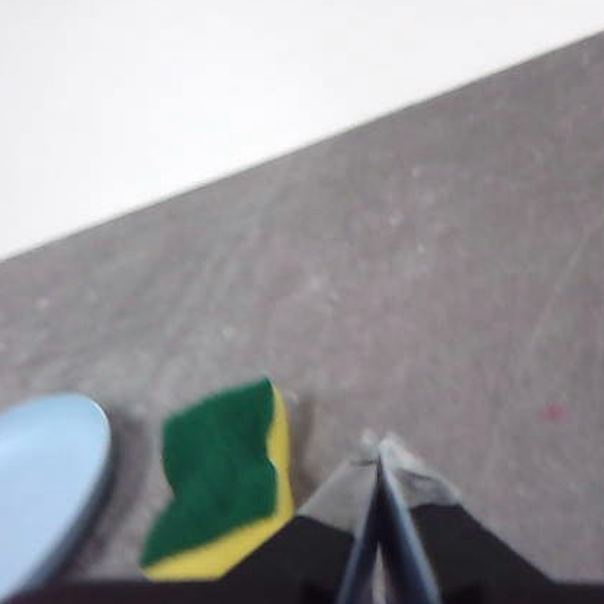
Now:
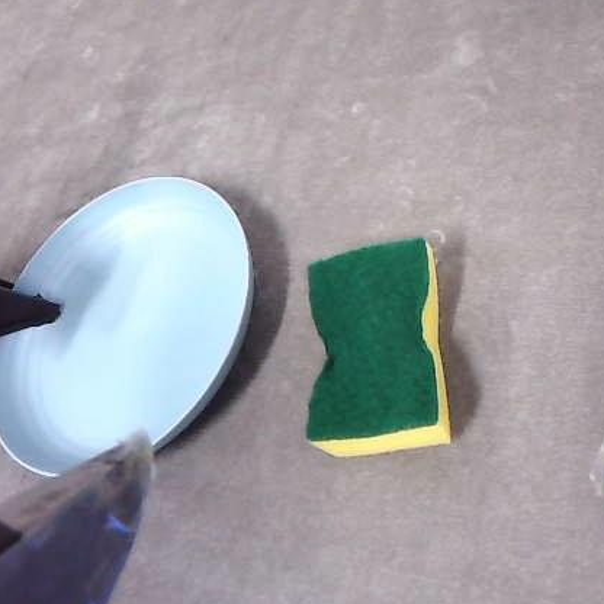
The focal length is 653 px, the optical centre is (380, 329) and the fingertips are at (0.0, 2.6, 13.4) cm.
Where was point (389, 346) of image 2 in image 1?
[232, 463]
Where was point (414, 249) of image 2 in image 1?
[261, 387]
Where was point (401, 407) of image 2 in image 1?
[238, 506]
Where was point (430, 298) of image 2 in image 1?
[274, 423]
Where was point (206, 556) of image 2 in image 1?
out of view
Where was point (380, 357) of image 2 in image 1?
[222, 473]
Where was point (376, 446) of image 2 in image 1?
[213, 556]
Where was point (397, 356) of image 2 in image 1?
[239, 469]
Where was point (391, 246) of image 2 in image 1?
[240, 389]
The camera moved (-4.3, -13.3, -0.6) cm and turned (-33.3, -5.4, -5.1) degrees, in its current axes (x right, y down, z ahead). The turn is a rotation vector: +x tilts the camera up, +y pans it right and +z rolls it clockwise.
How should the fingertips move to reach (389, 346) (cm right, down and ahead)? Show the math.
Same point in image 1: (232, 463)
Lens distortion: small
With the camera's turn undone = (232, 463) rotated by (33.3, 5.4, 5.1) degrees = (297, 58)
Parallax in y = 58 - 346 = -288 px
Pixels from centre = 58 - 329 = -271 px
Depth = (focal length * move down - pixels from centre * move ahead) / parallax = (653 * (-13.3) - (-271) * (-0.6)) / (-288) = (-8684.9 - 162.6) / (-288) = -8847.5 / (-288) = 30.7 cm
Right of the camera = (x - centre x) * depth / focal length = (389 - 380) * 30.7 / 653 = 0.4 cm
Down from the camera = (y - centre y) * depth / focal length = (346 - 329) * 30.7 / 653 = 0.8 cm
From the fingertips = (right, down, depth) - fingertips = (0.4, 0.8, 30.7) - (0.0, 2.6, 13.4) = (0.4, -1.8, 17.3) cm
Between the fingers? no
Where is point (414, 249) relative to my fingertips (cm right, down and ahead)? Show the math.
Same point in image 1: (261, 387)
Lens distortion: small
With the camera's turn undone = (261, 387) rotated by (33.3, 5.4, 5.1) degrees = (327, -29)
Parallax in y = -29 - 249 = -278 px
Pixels from centre = -29 - 329 = -358 px
Depth = (focal length * move down - pixels from centre * move ahead) / parallax = (653 * (-13.3) - (-358) * (-0.6)) / (-278) = (-8684.9 - 214.8) / (-278) = -8899.7 / (-278) = 32.0 cm
Right of the camera = (x - centre x) * depth / focal length = (414 - 380) * 32.0 / 653 = 1.7 cm
Down from the camera = (y - centre y) * depth / focal length = (249 - 329) * 32.0 / 653 = -3.9 cm
From the fingertips = (right, down, depth) - fingertips = (1.7, -3.9, 32.0) - (0.0, 2.6, 13.4) = (1.7, -6.5, 18.6) cm
Between the fingers? no
